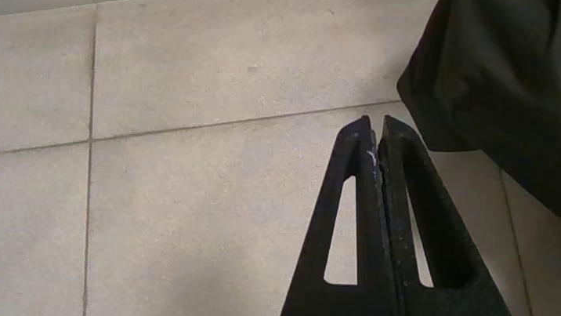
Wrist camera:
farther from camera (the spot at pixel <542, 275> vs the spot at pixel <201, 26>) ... The spot at pixel <201, 26>
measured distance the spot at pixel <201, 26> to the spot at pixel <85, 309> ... 0.452 metres
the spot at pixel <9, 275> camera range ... 0.775 metres
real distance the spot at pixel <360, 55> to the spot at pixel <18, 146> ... 0.539 metres
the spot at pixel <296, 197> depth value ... 0.736 metres
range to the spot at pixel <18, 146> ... 0.817 metres
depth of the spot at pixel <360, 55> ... 0.774 metres
